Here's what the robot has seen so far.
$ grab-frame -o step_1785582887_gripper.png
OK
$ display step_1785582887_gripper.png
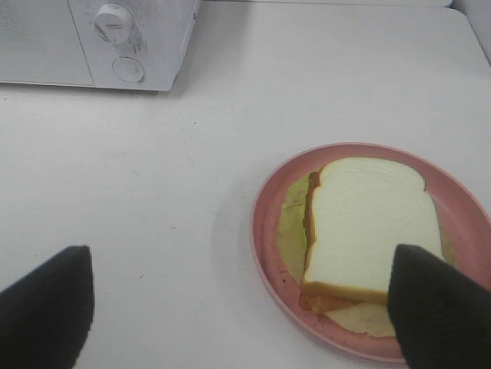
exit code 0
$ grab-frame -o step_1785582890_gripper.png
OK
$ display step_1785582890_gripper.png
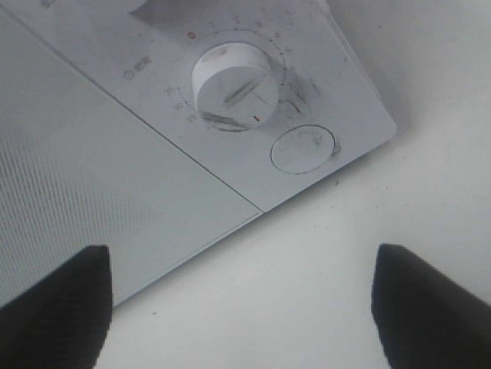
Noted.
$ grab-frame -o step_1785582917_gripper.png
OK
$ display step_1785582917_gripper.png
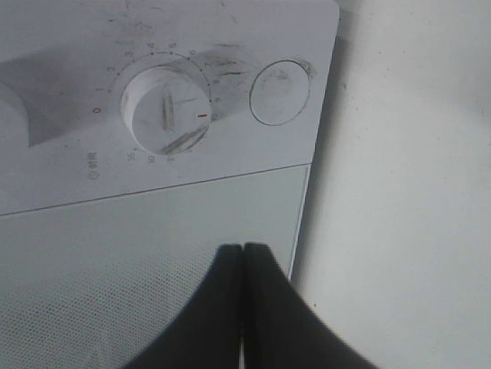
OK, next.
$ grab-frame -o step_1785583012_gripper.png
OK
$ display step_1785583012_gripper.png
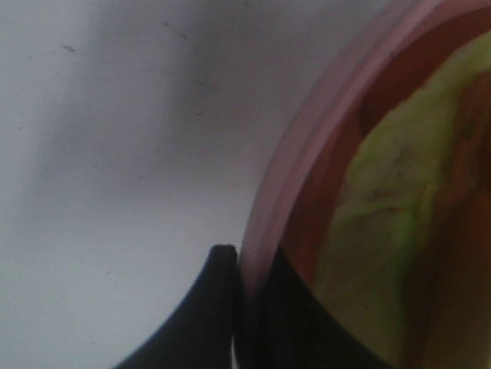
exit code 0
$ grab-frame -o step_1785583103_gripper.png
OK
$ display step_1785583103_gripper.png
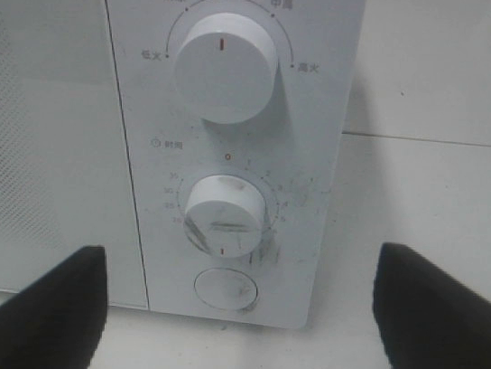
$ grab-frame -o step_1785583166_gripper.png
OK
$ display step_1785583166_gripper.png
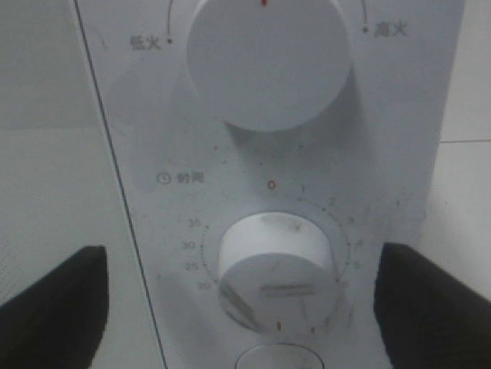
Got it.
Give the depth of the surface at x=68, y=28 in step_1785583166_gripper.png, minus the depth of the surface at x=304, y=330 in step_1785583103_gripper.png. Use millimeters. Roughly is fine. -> -179 mm.
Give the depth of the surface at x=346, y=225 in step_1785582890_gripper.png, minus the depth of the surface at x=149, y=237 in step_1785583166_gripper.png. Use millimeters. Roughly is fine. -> 110 mm.
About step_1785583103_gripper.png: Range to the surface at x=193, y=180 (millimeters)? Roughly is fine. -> 208 mm.
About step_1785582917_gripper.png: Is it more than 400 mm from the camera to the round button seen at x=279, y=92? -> No.
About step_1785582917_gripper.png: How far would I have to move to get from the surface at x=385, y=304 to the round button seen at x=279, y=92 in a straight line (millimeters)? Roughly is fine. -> 129 mm.
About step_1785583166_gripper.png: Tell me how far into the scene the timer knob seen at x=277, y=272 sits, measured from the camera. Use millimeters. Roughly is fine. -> 133 mm.
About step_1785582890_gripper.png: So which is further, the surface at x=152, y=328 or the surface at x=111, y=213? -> The surface at x=152, y=328.
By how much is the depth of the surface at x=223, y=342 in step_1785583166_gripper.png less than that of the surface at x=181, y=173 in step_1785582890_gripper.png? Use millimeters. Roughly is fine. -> 63 mm.
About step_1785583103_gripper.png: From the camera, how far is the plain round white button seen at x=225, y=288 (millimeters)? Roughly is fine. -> 253 mm.
